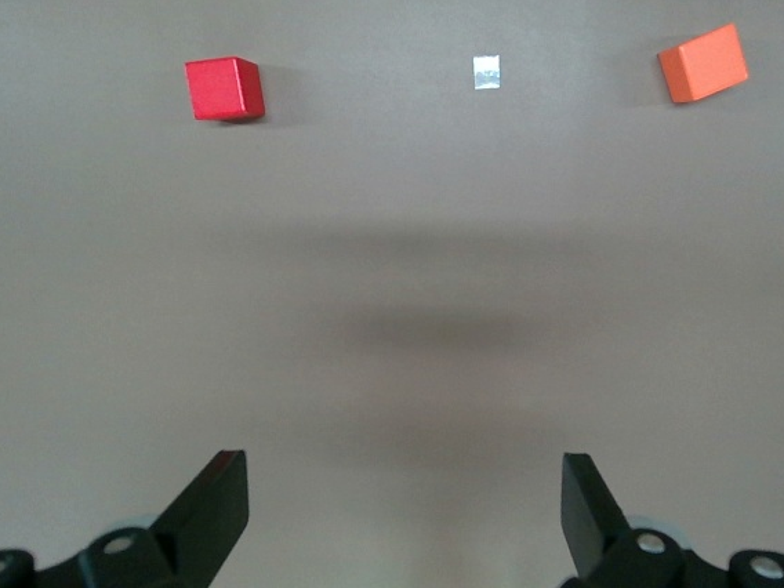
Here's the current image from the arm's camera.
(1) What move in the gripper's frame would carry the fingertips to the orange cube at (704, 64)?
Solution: 238 millimetres right, 207 millimetres up, 314 millimetres forward
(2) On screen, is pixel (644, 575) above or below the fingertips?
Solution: below
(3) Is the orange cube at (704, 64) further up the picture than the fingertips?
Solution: yes
